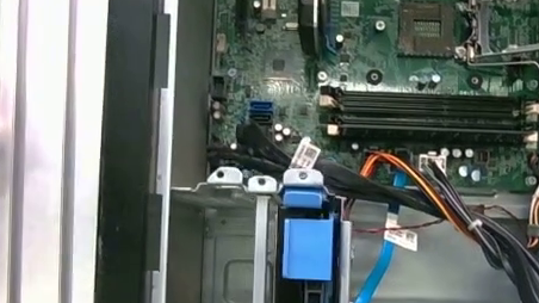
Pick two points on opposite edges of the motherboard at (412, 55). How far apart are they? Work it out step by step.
Actual size ≈ 23.6 cm
Endpoints: (214, 47), (538, 61)
Apparent size = sqrt((538 - 214)^2 + (61 - 47)^2) = 324 px
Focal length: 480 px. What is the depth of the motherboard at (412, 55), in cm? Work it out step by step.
Distance = focal length * actual size / apparent size = 480 * 23.6 / 324 = 35.0 cm
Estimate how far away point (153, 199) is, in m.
0.195
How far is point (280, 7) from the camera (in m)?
0.351
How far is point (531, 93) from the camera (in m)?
0.350
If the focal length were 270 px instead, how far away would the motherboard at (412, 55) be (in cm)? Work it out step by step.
Distance = focal length * actual size / apparent size = 270 * 23.6 / 324 = 19.7 cm
